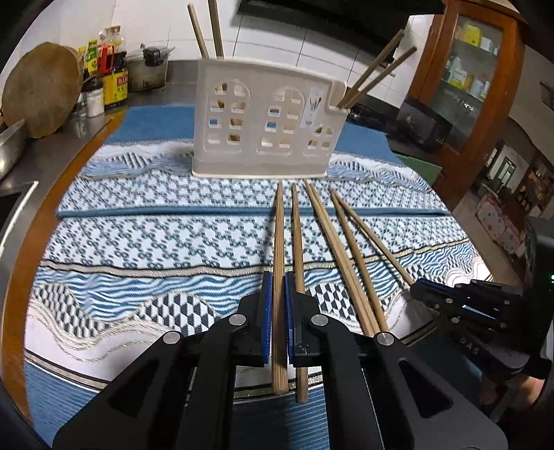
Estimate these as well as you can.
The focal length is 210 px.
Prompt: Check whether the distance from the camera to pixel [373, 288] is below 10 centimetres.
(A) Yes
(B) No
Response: B

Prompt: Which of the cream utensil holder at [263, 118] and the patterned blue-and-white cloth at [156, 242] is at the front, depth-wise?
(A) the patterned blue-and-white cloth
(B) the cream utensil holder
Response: A

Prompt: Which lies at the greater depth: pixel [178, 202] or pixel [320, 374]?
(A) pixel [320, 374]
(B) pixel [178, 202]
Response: B

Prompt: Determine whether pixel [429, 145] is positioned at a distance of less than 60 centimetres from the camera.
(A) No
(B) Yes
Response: A

